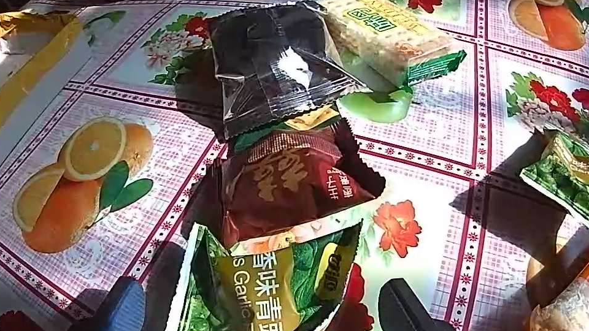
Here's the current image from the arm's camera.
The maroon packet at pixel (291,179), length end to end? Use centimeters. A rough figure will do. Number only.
5

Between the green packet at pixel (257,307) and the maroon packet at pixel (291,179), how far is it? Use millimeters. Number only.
45

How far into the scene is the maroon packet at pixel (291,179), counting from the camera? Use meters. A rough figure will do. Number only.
0.13

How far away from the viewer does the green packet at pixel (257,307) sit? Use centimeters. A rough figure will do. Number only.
11

